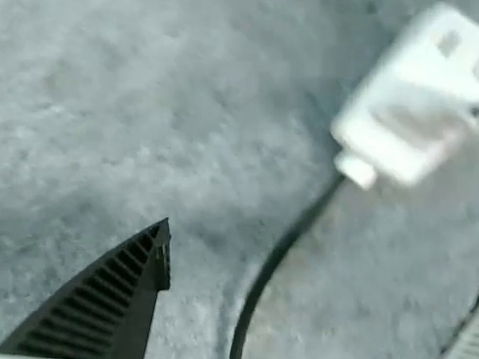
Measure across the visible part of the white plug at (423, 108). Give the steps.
Real size ≈ 3.3 cm
Endpoints: (374, 69), (463, 141)
Size in the image = sqrt((463 - 374)^2 + (141 - 69)^2) = 114 px
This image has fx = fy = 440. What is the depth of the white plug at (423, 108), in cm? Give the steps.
Depth = focal length * real size / size in the image = 440 * 3.3 / 114 = 12.7 cm
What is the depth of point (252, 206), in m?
0.157
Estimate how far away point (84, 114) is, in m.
0.160
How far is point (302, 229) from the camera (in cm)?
15.6
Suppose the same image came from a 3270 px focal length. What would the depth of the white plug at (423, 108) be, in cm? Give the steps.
Depth = focal length * real size / size in the image = 3270 * 3.3 / 114 = 94.7 cm
